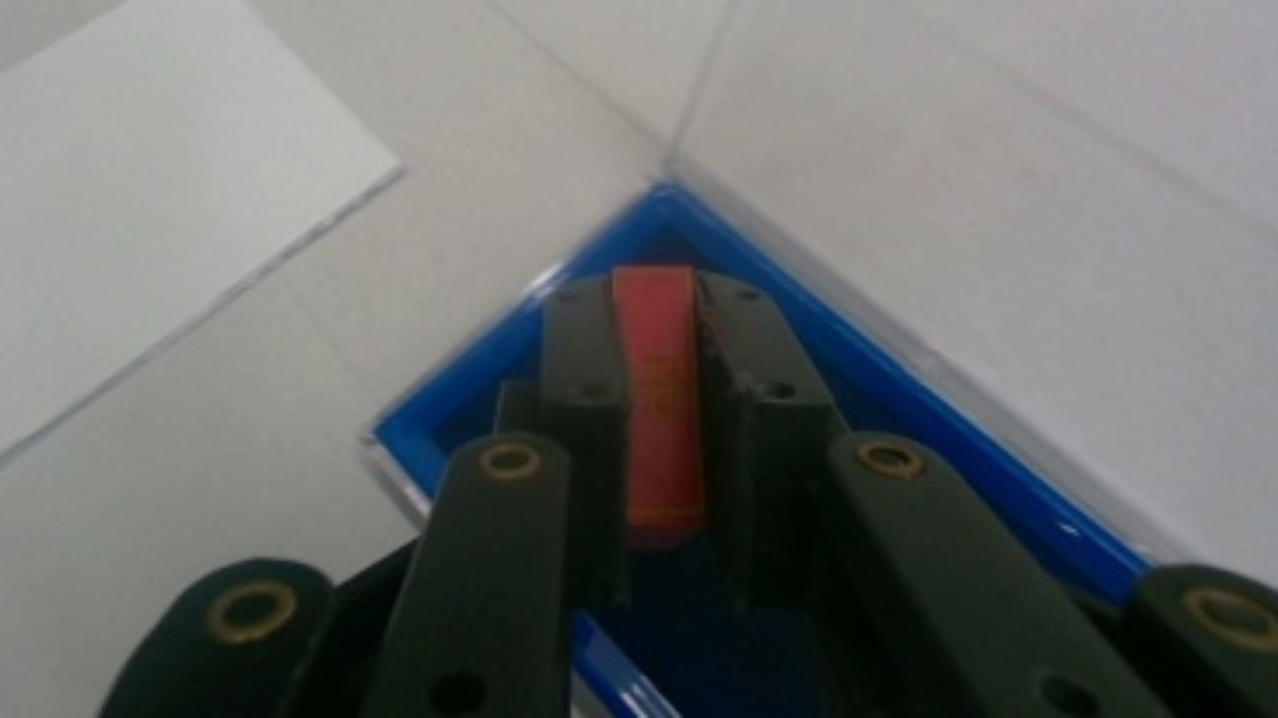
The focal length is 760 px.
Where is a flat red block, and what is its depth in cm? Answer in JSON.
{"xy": [660, 404], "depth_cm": 9.5}
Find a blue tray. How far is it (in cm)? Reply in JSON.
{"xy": [894, 387], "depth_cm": 14.3}
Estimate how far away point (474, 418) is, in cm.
14.7
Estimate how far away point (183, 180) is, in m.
0.194
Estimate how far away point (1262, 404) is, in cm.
15.6
